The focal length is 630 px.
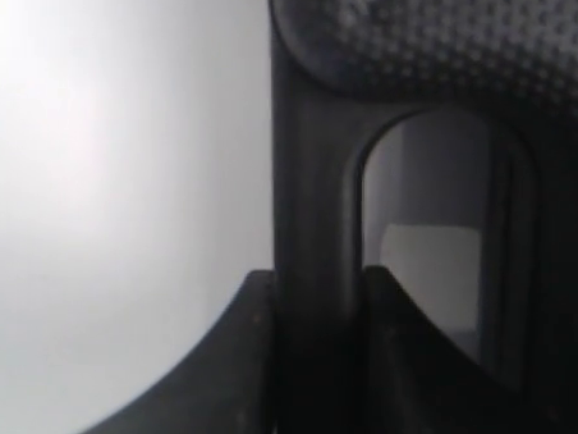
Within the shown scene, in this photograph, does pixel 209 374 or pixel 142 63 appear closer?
pixel 209 374

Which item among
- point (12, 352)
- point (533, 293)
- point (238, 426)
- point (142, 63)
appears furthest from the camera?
point (12, 352)

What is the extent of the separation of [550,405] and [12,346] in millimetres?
123

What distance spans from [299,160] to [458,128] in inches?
2.01

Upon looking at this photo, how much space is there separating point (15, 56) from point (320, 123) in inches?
3.28

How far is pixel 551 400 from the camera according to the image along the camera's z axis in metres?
0.090

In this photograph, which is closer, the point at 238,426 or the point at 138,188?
the point at 238,426

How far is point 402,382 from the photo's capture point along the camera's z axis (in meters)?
0.079

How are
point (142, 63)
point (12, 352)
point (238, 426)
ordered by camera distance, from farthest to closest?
point (12, 352) > point (142, 63) > point (238, 426)

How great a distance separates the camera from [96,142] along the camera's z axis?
14.0 cm

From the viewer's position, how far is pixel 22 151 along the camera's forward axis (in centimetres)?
14.3

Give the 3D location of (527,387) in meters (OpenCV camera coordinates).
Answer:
(0.035, 0.025, 0.095)

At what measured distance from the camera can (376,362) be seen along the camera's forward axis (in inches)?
3.47

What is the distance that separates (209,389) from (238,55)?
0.254ft

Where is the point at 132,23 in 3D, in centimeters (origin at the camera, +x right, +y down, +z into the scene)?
(-3.3, -4.1, 13.2)

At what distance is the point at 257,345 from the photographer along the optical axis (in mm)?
88

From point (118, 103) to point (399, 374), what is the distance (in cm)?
8.8

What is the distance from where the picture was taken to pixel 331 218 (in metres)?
0.092

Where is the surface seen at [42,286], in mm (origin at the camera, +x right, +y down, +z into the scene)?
(-57, 16, 152)

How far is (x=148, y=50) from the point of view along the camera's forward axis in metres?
0.134

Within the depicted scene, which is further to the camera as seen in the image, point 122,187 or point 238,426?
point 122,187

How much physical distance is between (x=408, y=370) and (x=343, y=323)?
17mm

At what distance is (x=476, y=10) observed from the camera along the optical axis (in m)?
0.070
